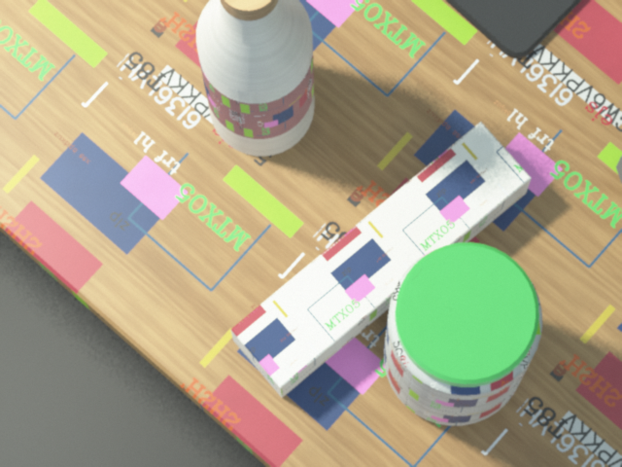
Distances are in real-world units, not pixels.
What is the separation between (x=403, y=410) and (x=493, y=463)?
0.058m

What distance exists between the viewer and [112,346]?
197.9 cm

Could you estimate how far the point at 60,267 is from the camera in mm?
1372

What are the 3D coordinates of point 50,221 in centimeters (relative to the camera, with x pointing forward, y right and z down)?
(137.8, -14.8, -0.7)

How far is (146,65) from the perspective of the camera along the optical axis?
139.6cm

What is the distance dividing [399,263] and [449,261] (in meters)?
0.109

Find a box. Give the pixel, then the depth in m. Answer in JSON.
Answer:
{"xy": [378, 259], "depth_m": 1.331}

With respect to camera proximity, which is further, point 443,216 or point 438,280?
point 443,216

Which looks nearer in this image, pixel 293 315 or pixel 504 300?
pixel 504 300

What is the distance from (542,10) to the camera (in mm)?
1392

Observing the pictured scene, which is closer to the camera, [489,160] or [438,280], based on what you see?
[438,280]

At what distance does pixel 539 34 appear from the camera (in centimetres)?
138.9

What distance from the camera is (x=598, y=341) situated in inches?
53.58

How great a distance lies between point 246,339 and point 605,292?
0.207 metres

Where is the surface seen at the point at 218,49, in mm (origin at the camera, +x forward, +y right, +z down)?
(1231, -47, -93)

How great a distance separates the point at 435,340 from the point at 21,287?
0.829 meters

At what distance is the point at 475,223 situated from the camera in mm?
1335

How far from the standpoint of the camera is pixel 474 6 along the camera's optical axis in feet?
4.570
